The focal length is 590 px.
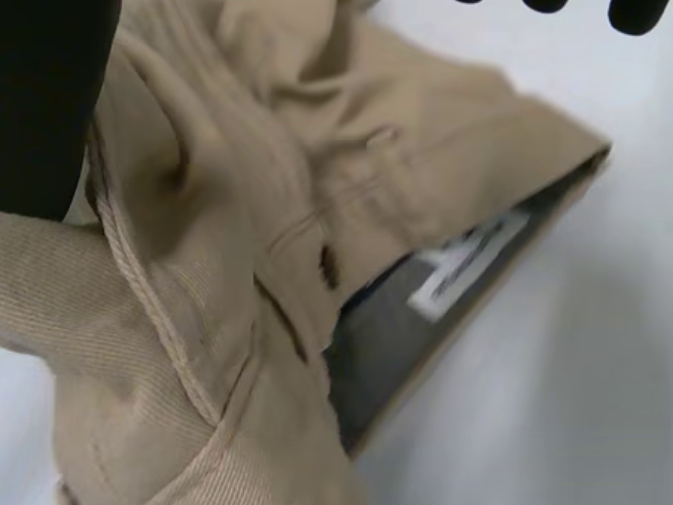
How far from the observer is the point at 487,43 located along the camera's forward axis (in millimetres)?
382

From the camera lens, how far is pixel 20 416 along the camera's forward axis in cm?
28.1

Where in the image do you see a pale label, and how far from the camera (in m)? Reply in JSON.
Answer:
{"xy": [463, 273], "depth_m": 0.274}

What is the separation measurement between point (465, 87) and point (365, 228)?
102mm

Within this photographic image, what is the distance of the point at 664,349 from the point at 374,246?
0.133 meters

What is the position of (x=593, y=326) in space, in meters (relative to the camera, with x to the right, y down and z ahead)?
(0.109, 0.031, 0.246)

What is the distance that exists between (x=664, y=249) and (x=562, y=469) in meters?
0.112

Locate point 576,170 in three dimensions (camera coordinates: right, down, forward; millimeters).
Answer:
(122, -42, 290)

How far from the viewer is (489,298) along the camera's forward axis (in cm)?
26.5

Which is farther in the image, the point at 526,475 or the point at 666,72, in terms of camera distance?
the point at 666,72

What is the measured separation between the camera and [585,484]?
214 millimetres

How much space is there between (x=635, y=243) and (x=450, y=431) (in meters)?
0.122

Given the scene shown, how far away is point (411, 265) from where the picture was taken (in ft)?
0.930

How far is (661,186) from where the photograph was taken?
0.914 feet

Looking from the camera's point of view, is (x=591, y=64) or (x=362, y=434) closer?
(x=362, y=434)

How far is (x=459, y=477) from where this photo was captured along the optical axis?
226mm

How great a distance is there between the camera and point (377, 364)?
0.260 m
